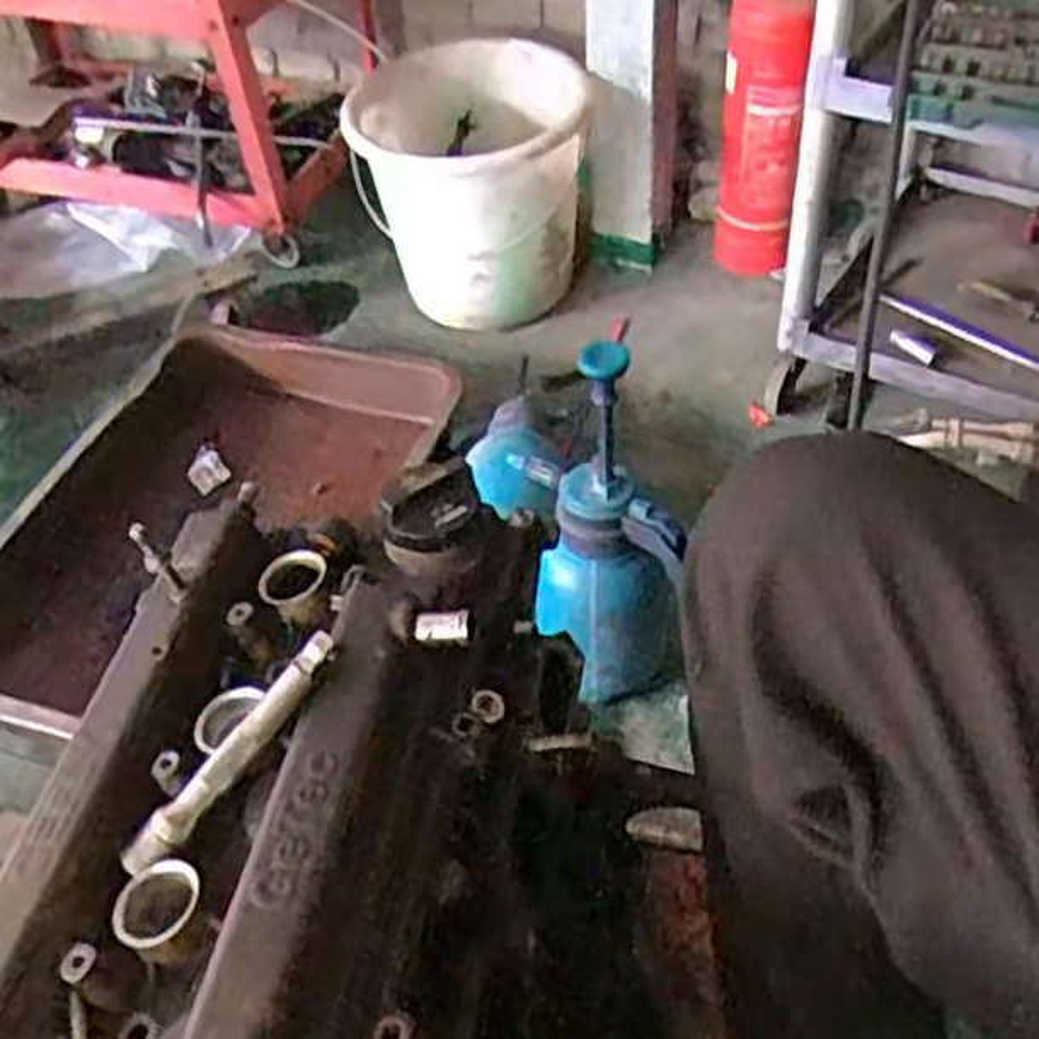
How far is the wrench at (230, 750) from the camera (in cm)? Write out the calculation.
Opposite edges: (335, 642), (128, 873)
Real size across the line of sight ≈ 13.2 cm
Apparent size = √((335 - 128)² + (873 - 642)²) = 310 px
Focal length ≈ 1110 px
Distance from the camera = focal length · real size / apparent size = 1110 · 13.2 / 310 = 47.3 cm
